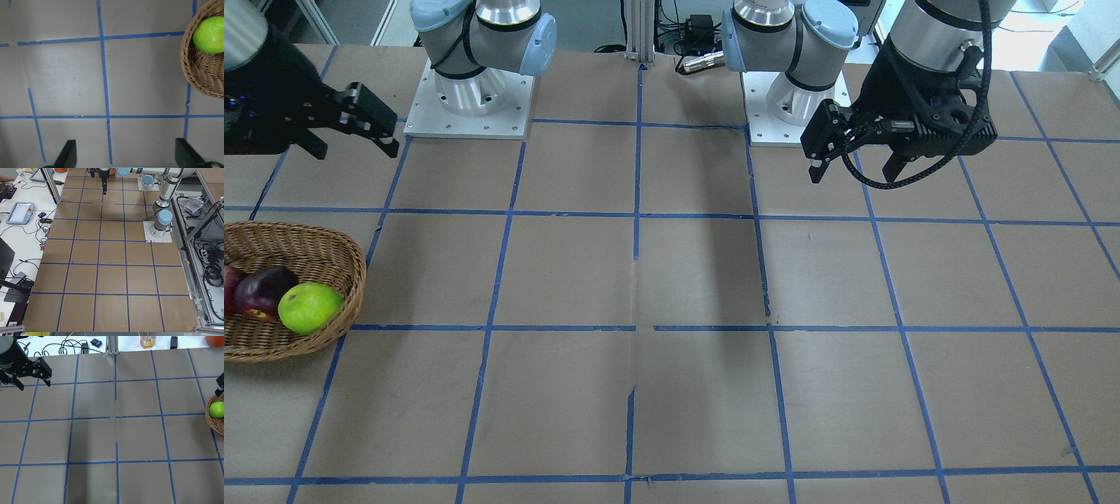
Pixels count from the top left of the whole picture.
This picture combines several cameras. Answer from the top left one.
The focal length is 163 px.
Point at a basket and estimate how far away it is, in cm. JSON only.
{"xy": [206, 76], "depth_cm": 42.0}
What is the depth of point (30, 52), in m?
0.474
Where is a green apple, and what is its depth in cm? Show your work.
Pixel: (211, 34)
Opposite edges: (208, 18), (208, 53)
Apparent size = 53 - 18 = 35 px
True size ≈ 7.4 cm
Distance = focal length · true size / apparent size = 163 · 7.4 / 35 = 34.5 cm
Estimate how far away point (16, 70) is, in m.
0.498
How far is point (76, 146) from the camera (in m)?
0.559
